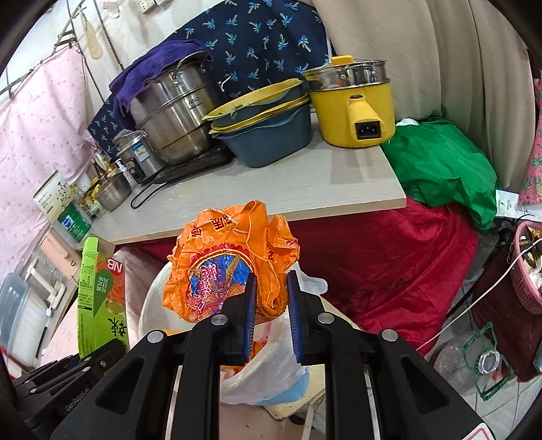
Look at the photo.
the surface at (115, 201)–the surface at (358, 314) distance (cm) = 106.2
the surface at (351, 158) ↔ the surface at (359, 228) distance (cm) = 14.3
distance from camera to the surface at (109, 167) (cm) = 90.7
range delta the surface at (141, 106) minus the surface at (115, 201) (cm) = -32.2
